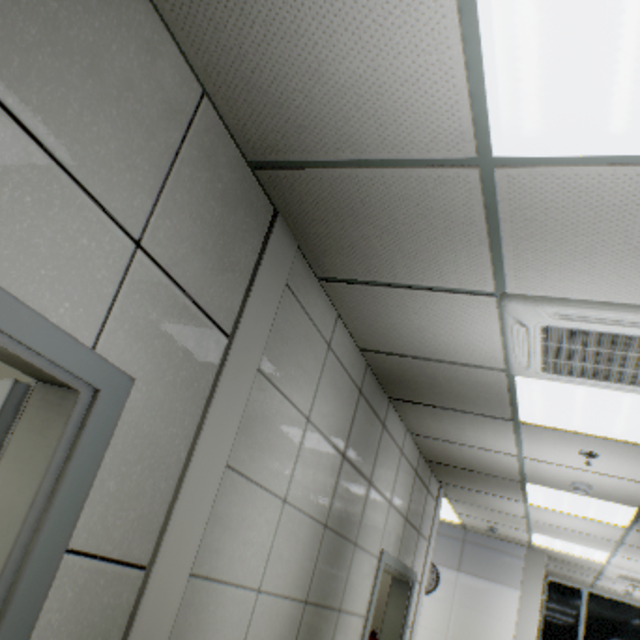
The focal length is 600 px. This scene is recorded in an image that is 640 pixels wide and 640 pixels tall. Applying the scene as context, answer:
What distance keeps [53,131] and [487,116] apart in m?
1.39

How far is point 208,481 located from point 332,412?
152 cm

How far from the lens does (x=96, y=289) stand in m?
1.85

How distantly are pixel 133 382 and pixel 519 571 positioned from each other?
9862 mm

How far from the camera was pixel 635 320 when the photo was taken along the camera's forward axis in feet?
9.59

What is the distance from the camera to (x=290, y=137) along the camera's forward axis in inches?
93.6

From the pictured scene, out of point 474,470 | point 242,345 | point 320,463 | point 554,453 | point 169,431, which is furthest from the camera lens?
point 474,470

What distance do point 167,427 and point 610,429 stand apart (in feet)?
10.8

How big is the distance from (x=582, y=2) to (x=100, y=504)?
2.07m

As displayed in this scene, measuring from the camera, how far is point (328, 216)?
2836 mm

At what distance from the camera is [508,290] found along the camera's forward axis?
3.05 m

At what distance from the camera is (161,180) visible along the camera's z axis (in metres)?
2.09

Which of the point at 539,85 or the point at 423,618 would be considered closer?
the point at 539,85

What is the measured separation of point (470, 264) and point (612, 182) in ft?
2.65

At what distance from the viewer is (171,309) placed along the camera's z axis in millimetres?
2239

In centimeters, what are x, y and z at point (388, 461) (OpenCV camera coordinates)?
(56, 124, 548)

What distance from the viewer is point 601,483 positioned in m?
5.70

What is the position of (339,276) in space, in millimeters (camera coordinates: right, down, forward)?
(87, -248, 3369)

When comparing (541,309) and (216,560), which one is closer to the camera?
(216,560)

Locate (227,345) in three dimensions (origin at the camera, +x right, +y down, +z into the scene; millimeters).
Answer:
(-428, 111, 2651)

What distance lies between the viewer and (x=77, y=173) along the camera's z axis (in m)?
1.72

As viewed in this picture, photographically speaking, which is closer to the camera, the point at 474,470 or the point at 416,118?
the point at 416,118

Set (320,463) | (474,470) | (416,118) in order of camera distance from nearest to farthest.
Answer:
(416,118)
(320,463)
(474,470)
